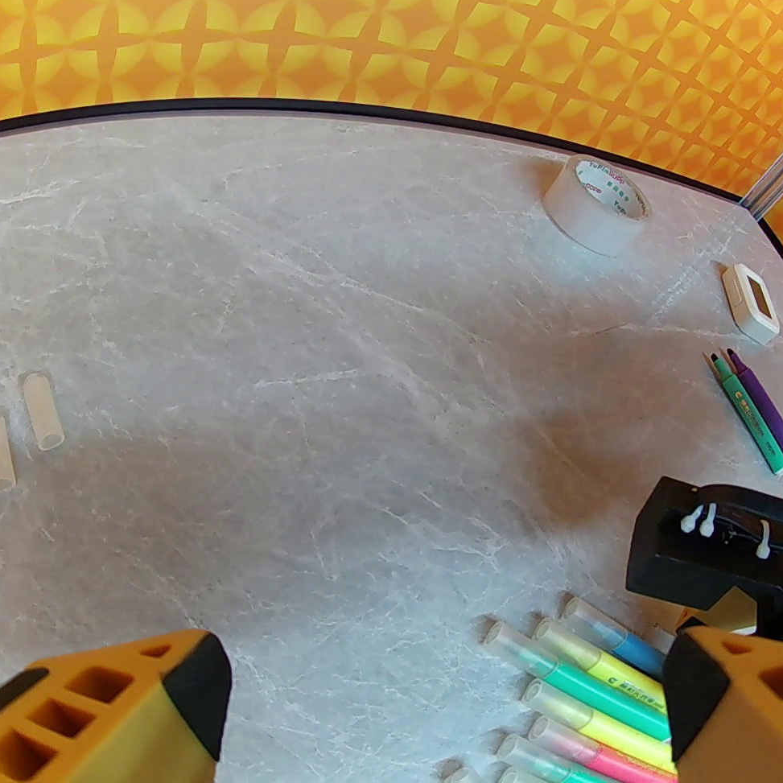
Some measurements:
A helper must lay a rope straight from the camera to one object. Which requires the longest rope, the small translucent whitish plastic cap at 541,698 or the tape roll? Answer: the tape roll
Would the horizontal pixel coordinate of the centre be larger than that of the small translucent whitish plastic cap at 541,698? Answer: no
In a left-to-right scan of the image, is the tape roll met after or before the midpoint? Answer: after
A robot reported the tape roll as the less distant object compared with the small translucent whitish plastic cap at 541,698. Was that report accurate? Answer: no
If this photo were printed as a transparency, would the tape roll appear on the left or right when viewed face-up? Answer: right
